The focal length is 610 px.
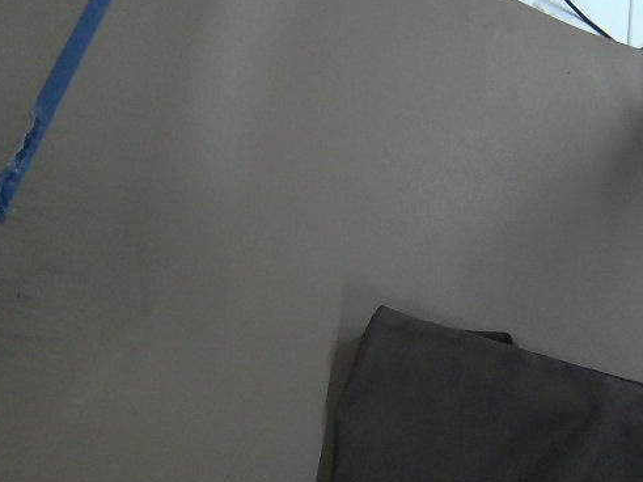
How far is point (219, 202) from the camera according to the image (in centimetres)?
31.0

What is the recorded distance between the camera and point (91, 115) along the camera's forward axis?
307 mm

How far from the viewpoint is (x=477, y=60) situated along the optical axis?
0.388 meters

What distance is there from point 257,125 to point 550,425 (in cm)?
22.3

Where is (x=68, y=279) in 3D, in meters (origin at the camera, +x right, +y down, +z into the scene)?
(-0.114, 0.018, 0.278)

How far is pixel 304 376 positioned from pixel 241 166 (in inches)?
4.43

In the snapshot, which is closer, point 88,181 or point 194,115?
point 88,181

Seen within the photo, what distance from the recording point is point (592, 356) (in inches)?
13.37

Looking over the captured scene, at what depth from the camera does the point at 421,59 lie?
1.234ft

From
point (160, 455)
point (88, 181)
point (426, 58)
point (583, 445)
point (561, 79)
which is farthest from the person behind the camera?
point (561, 79)

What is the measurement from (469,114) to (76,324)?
250 millimetres

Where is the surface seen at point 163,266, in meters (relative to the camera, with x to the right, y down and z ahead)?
(-0.075, 0.012, 0.291)

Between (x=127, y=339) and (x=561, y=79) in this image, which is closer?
(x=127, y=339)

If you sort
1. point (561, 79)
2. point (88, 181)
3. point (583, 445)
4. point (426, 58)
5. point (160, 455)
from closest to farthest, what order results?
point (160, 455) → point (88, 181) → point (583, 445) → point (426, 58) → point (561, 79)

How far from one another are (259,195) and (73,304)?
4.06 inches

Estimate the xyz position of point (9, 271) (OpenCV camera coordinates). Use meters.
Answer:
(-0.137, 0.014, 0.272)

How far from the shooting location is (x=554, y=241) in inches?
14.11

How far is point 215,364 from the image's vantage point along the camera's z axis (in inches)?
11.12

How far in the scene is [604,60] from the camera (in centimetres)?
42.0

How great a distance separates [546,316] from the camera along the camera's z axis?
13.40 inches

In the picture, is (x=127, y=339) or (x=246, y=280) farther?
(x=246, y=280)

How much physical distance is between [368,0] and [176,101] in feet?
0.465

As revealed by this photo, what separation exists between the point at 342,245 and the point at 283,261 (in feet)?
0.109
